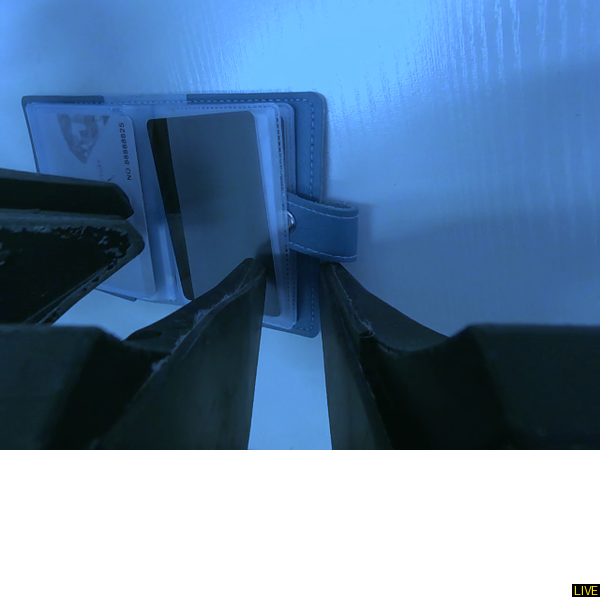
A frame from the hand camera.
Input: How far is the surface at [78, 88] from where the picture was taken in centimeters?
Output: 17.8 centimetres
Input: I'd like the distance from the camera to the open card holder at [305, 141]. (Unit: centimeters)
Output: 14.1 centimetres
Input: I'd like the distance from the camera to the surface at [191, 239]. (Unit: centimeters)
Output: 16.5 centimetres
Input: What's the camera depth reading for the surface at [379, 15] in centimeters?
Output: 12.2 centimetres
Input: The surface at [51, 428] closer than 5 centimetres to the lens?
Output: Yes
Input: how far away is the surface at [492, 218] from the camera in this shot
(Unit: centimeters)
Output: 12.9 centimetres
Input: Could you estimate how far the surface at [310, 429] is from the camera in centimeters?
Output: 18.9 centimetres
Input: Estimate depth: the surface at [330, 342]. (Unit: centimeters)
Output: 10.5 centimetres
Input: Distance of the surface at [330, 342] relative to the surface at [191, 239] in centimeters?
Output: 8.7 centimetres
